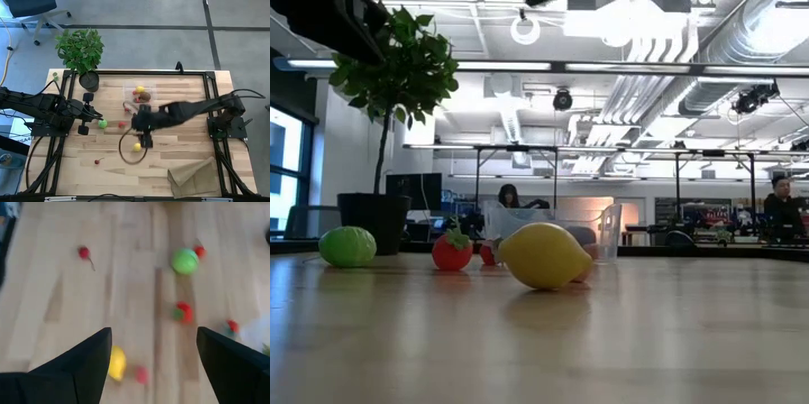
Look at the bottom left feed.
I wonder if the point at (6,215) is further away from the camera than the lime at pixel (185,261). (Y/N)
Y.
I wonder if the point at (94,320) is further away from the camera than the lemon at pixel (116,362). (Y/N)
Y.
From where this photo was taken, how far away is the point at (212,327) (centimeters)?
Around 35.8 centimeters.
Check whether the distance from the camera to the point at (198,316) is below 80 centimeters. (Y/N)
Y.
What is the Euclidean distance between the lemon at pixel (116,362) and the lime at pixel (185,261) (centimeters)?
Around 23.2 centimeters.
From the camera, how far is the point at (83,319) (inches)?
Around 14.0 inches.
